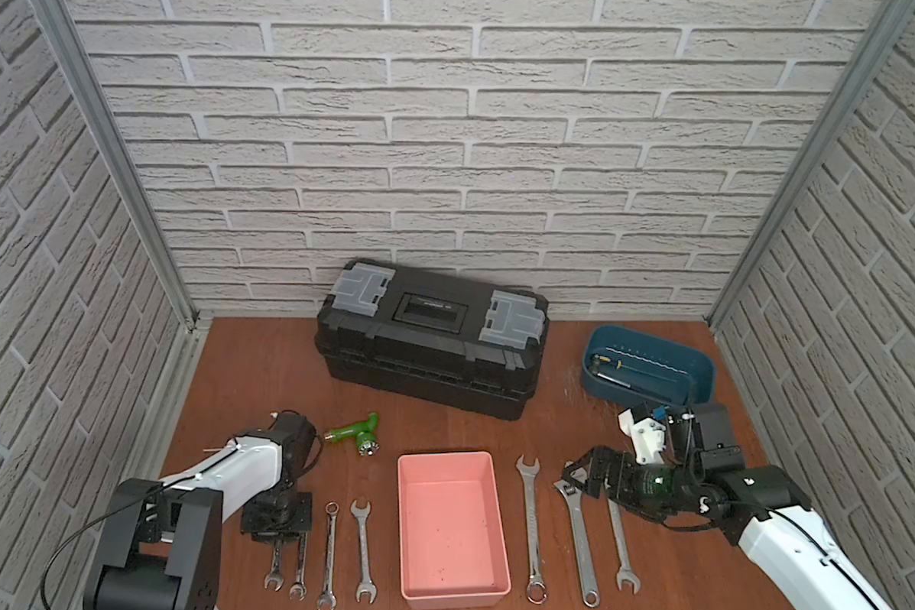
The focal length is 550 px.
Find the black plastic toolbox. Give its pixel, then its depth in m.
(385, 329), 0.972 m
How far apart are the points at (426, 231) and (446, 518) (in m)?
0.555
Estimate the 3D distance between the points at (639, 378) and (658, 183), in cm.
37.6
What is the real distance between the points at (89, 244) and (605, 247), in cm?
94.8
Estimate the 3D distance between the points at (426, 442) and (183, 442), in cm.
45.4
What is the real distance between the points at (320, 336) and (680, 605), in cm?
74.9
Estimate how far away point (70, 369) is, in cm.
85.9
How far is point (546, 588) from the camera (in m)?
0.859
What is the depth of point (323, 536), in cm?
91.2
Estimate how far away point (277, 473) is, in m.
0.677
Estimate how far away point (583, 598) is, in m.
0.850
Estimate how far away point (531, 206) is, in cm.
105.9
